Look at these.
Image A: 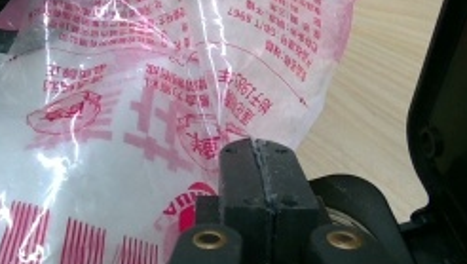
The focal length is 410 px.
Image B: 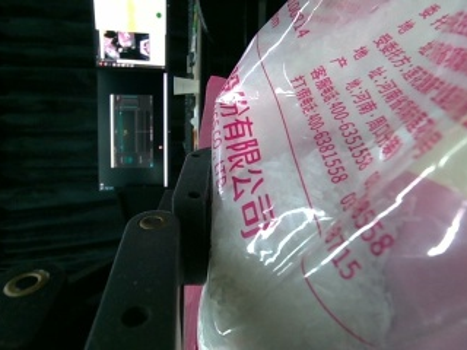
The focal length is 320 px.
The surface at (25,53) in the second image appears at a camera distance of 170.8cm.
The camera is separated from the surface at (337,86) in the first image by 30.6cm.
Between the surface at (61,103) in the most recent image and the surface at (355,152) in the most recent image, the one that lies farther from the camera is the surface at (61,103) in the most recent image.
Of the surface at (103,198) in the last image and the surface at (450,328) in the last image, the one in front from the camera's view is the surface at (450,328) in the last image.
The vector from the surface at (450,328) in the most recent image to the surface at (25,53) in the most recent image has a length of 213.0cm.
